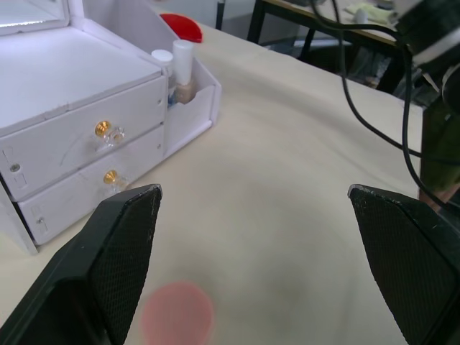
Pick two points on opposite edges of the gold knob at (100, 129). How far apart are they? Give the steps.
Actual size ≈ 1.4 cm
Edge pixels: (96, 135), (107, 121)
Apparent size = √((107 − 96)² + (135 − 121)²) = 18 px
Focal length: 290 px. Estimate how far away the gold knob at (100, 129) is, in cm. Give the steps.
Depth = focal length × actual size / apparent size = 290 × 1.4 / 18 = 22.6 cm
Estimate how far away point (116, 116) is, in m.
0.24
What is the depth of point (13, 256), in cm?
24.5
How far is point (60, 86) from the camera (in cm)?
22.0
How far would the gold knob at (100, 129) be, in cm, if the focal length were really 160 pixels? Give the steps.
Depth = focal length × actual size / apparent size = 160 × 1.4 / 18 = 12.4 cm
